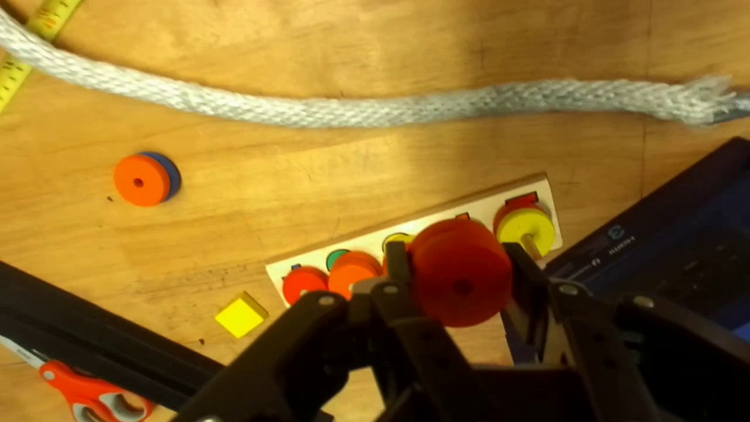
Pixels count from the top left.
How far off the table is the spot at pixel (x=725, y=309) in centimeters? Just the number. 7.2
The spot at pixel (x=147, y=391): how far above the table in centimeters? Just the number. 2.5
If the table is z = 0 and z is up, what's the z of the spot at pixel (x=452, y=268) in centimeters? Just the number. 15.8
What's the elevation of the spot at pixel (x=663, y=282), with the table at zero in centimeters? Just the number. 5.4
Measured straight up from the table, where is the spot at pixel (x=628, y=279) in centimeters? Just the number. 4.6
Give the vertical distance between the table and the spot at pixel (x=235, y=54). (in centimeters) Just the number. 0.0
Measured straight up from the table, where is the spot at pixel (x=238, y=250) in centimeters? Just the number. 0.0
